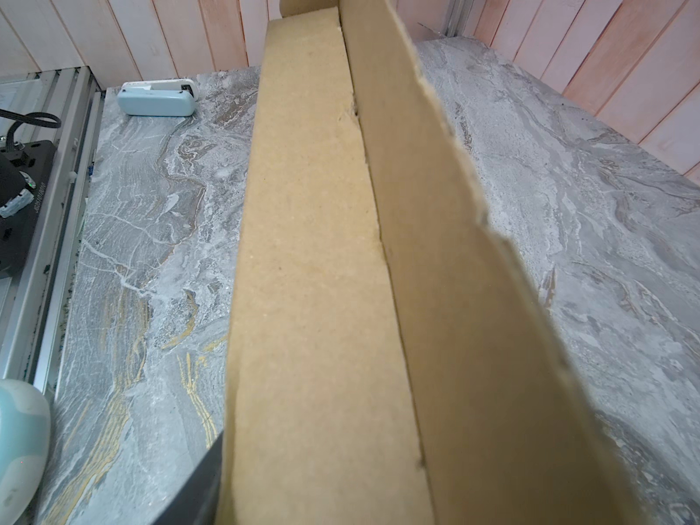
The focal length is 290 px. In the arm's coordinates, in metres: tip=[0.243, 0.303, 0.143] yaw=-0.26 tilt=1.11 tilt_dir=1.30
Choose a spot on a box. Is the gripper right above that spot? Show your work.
Box: pixel (408, 409)
Spot straight below the gripper: (316, 461)
Gap right in the image ≈ 0.019 m
Gap up in the image ≈ -0.003 m
Image right, in the arm's axes = (cos(yaw), sin(yaw)) = (cos(-0.26), sin(-0.26)) = (0.966, -0.257)
Image up, in the arm's axes = (-sin(yaw), cos(yaw)) = (0.257, 0.966)
Move = gap right × image right + gap up × image up = 0.019 × (0.966, -0.257) + (-0.003) × (0.257, 0.966) = (0.018, -0.008) m
Target = tip + move = (0.243, 0.303) + (0.018, -0.008) = (0.261, 0.295) m
Length of the move = √(0.018² + (-0.008)²) = 0.01970 m
Lined up (within 0.02 m)? 0.01970 < 0.02, so yes
